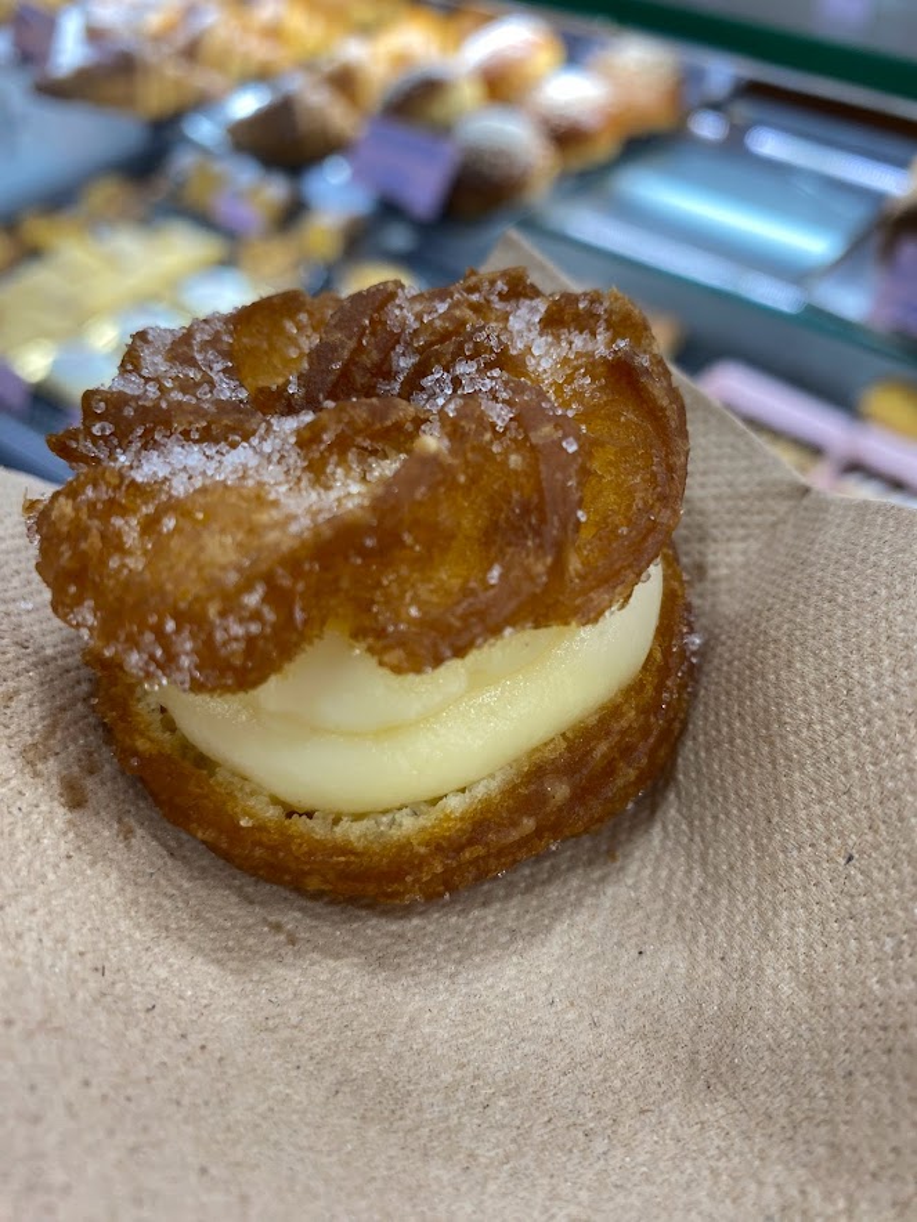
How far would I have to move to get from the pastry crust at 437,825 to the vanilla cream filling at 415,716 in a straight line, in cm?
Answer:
1.1 cm
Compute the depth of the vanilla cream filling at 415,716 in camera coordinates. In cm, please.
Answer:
14.4 cm
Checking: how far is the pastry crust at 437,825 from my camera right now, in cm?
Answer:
14.7 cm
